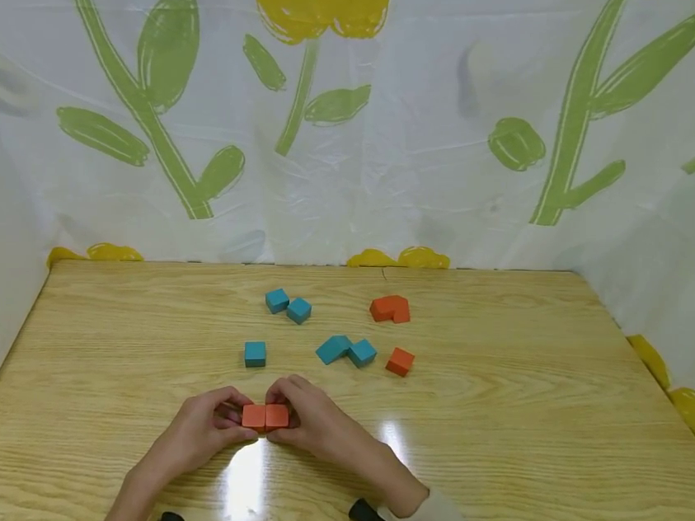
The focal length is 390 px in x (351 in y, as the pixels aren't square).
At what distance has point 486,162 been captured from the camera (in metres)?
0.608

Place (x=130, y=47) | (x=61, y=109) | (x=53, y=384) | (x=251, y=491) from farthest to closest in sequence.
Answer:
1. (x=251, y=491)
2. (x=53, y=384)
3. (x=61, y=109)
4. (x=130, y=47)

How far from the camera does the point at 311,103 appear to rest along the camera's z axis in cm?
47.3

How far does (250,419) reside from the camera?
1.615 ft

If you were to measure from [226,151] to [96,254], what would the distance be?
0.350 meters

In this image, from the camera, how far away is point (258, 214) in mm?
624

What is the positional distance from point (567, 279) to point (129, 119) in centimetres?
81.1

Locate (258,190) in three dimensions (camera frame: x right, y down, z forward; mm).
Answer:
(-136, -121, 580)

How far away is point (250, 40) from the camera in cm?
42.9

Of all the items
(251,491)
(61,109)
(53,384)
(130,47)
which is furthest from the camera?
(251,491)

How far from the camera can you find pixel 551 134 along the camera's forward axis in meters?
0.583

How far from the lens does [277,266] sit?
719mm

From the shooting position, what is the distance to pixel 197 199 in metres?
0.569

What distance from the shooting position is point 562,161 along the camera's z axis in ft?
2.031

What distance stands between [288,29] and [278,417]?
0.517m

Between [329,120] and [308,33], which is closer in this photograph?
[308,33]

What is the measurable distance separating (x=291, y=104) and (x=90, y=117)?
26.7 cm

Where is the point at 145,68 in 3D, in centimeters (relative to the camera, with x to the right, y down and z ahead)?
(-23.5, -24.9, 41.3)

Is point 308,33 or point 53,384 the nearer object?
point 308,33

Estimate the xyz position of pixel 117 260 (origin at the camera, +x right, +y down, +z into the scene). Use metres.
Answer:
(-0.430, 0.001, 0.670)

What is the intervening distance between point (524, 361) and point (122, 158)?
0.697 meters

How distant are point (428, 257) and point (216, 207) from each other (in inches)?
15.69

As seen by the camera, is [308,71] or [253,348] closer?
[308,71]
